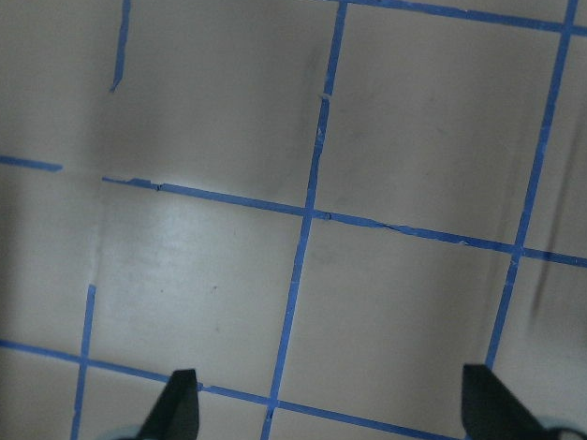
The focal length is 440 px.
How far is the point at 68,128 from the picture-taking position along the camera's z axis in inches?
20.41

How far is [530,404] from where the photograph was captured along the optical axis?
0.502 meters

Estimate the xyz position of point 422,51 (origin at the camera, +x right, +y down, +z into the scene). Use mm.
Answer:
(139, -181, 469)

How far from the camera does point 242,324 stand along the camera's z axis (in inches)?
20.70

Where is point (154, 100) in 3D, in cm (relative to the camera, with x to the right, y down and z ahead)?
(-16.1, -13.8, 50.5)

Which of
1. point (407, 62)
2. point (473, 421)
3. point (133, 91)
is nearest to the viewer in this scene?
point (473, 421)

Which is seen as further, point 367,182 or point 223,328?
point 223,328

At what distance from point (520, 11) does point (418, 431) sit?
484mm

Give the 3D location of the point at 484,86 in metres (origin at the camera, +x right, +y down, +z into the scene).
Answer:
(0.205, -0.144, 0.467)

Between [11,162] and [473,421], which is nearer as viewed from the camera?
[473,421]

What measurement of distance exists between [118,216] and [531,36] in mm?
504

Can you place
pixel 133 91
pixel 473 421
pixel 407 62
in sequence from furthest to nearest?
pixel 133 91, pixel 407 62, pixel 473 421

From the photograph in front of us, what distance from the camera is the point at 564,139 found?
1.525ft

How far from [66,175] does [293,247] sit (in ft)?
0.941

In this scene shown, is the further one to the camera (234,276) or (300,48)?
(234,276)

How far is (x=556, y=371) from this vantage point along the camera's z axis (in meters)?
0.494

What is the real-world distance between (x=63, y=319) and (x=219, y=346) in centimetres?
20.3

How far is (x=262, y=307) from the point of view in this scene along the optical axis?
1.708 ft

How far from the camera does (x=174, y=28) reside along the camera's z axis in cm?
49.3

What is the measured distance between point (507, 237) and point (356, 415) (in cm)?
27.4

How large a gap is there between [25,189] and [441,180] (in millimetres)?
494

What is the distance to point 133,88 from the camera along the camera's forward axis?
0.505 m

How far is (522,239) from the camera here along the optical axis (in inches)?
18.94
